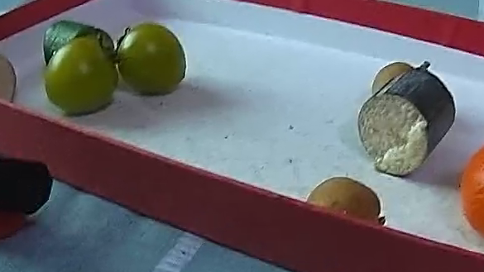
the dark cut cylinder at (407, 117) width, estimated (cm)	4.4
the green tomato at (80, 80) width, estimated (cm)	3.5
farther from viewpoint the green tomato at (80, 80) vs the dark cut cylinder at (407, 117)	green tomato
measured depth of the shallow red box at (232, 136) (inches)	11.0
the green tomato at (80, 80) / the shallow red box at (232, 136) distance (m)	0.075
